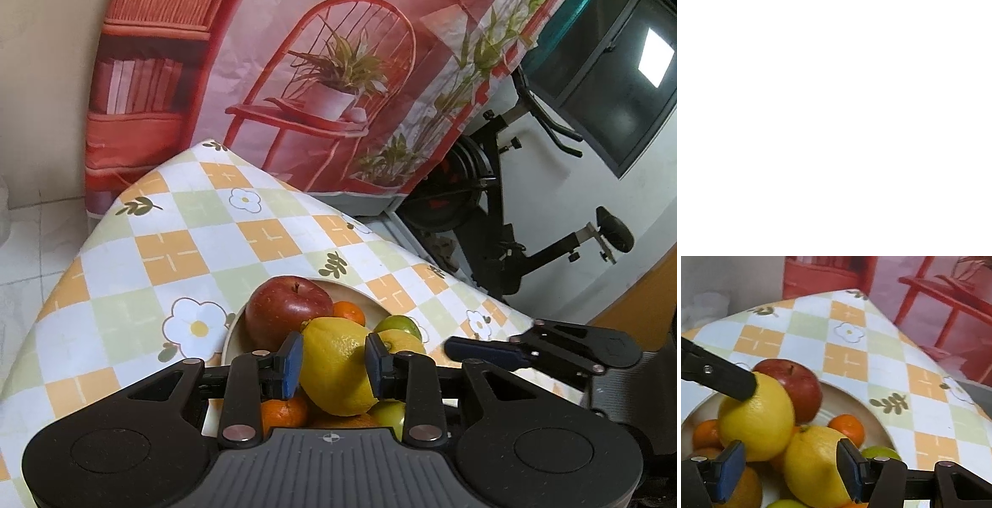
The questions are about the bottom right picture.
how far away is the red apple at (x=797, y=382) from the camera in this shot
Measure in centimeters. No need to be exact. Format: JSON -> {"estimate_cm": 25}
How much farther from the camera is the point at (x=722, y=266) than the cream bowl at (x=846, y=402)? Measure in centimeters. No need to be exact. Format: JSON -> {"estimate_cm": 71}
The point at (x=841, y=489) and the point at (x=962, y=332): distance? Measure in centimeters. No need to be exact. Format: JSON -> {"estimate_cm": 68}
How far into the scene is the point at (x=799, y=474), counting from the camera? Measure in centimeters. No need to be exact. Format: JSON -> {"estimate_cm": 19}
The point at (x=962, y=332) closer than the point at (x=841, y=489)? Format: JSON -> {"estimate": false}
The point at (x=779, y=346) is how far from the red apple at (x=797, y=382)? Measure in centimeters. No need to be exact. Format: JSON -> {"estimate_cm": 13}
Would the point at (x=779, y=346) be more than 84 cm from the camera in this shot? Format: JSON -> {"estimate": false}
